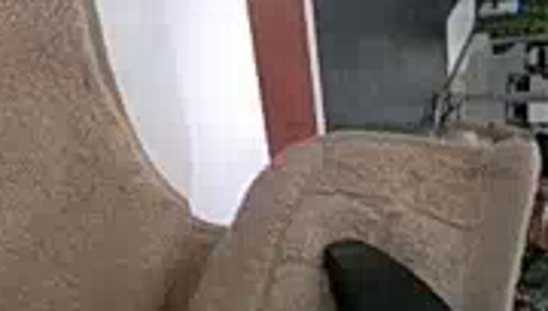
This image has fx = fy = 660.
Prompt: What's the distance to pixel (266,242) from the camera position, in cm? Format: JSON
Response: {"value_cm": 22.0}

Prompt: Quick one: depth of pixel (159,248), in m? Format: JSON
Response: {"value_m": 0.280}

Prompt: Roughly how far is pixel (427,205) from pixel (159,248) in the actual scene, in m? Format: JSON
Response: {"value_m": 0.114}

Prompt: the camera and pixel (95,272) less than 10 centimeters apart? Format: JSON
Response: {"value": false}

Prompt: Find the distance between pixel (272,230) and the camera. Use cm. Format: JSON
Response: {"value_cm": 22.2}

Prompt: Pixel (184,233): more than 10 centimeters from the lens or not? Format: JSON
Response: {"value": true}

